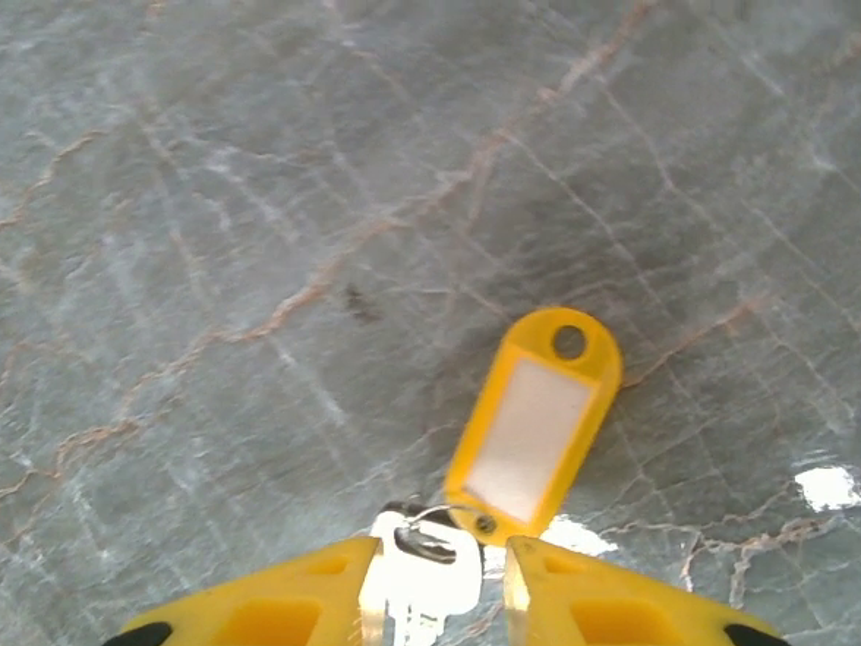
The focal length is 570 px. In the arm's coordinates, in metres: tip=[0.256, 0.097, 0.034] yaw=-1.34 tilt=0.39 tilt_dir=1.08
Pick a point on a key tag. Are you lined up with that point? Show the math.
Key tag: pixel (557, 372)
Going straight down, the gripper lands at: (475, 508)
Gap right in the image ≈ 0.015 m
Gap up in the image ≈ 0.028 m
Image right, in the arm's axes = (cos(yaw), sin(yaw)) = (cos(-1.34), sin(-1.34)) = (0.229, -0.973)
Image up, in the arm's axes = (-sin(yaw), cos(yaw)) = (0.973, 0.229)
Move = gap right × image right + gap up × image up = 0.015 × (0.229, -0.973) + 0.028 × (0.973, 0.229) = (0.031, -0.008) m
Goal = tip + move = (0.256, 0.097) + (0.031, -0.008) = (0.287, 0.089) m
Distance to move = √(0.031² + (-0.008)²) = 0.032 m
Lined up (within 0.02 m)? 0.032 ≥ 0.02, so no
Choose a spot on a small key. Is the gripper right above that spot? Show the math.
Small key: pixel (432, 563)
Going straight down, the gripper lands at: (475, 508)
Gap right in the image ≈ -0.010 m
Gap up in the image ≈ -0.014 m
Image right, in the arm's axes = (cos(yaw), sin(yaw)) = (cos(-1.34), sin(-1.34)) = (0.229, -0.973)
Image up, in the arm's axes = (-sin(yaw), cos(yaw)) = (0.973, 0.229)
Move = gap right × image right + gap up × image up = -0.010 × (0.229, -0.973) + (-0.014) × (0.973, 0.229) = (-0.016, 0.007) m
Goal = tip + move = (0.256, 0.097) + (-0.016, 0.007) = (0.240, 0.104) m
Distance to move = √((-0.016)² + 0.007²) = 0.017 m
Lined up (within 0.02 m)? 0.017 < 0.02, so yes
